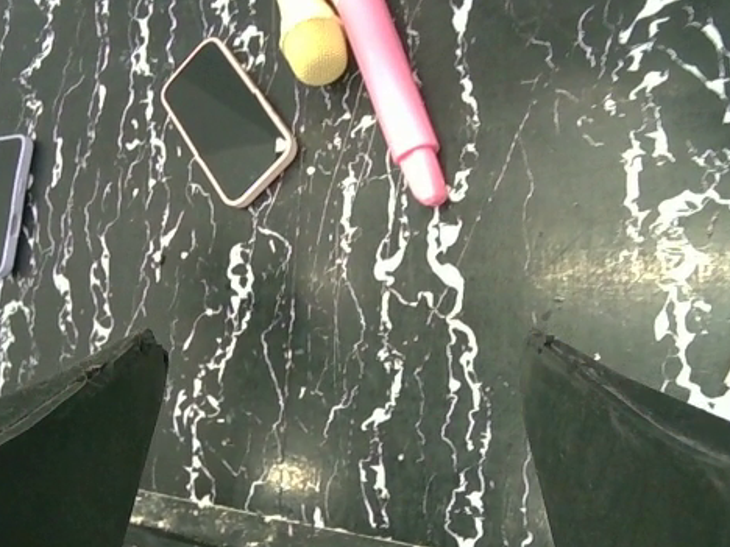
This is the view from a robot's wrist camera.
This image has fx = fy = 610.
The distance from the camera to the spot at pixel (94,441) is 11 centimeters.
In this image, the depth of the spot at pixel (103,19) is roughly 61 centimeters.
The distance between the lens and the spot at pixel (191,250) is 51 centimeters.
